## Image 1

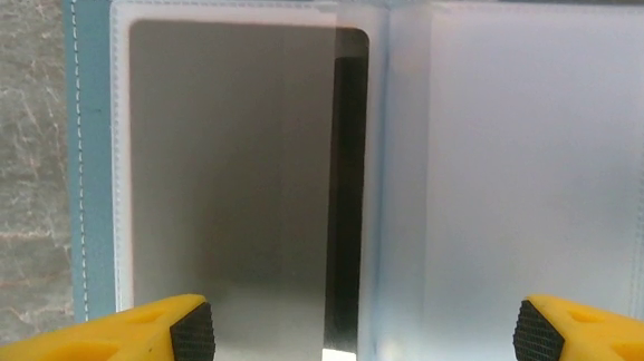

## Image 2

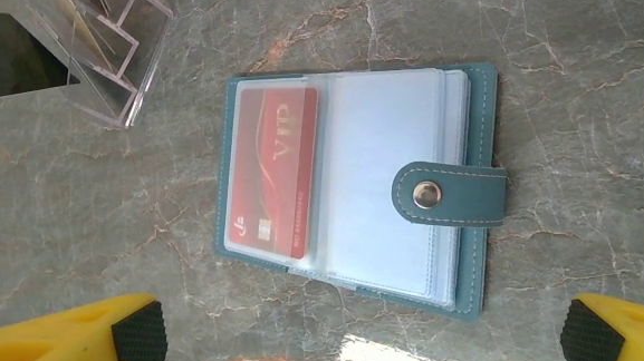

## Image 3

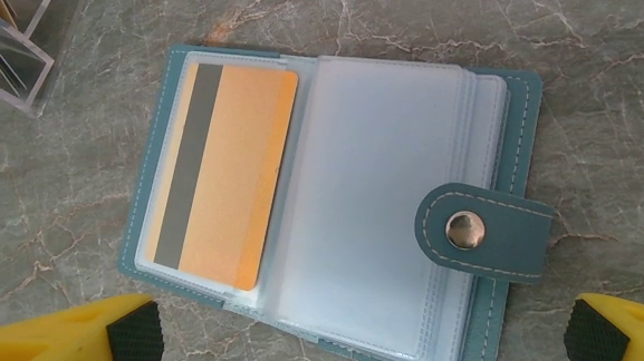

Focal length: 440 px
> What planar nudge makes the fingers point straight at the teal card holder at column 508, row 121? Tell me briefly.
I'd say 4.6 centimeters right and 2.0 centimeters up.
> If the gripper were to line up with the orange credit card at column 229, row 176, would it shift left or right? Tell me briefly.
My answer: left.
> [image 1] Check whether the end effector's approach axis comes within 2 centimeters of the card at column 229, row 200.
no
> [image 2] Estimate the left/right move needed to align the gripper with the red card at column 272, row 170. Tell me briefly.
4.7 centimeters left.
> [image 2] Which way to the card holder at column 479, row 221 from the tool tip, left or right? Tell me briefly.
My answer: right.
